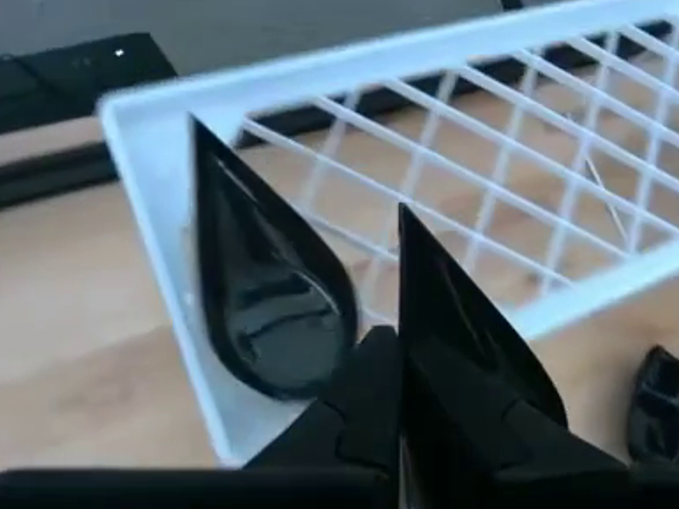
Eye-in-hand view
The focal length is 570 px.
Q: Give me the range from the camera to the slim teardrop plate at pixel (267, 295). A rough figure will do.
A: ~0.20 metres
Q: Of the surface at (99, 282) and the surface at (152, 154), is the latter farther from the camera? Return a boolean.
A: false
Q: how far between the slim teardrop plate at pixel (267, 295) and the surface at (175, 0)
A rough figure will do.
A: ~1.32 metres
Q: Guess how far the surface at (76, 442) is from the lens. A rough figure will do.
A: ~0.31 metres
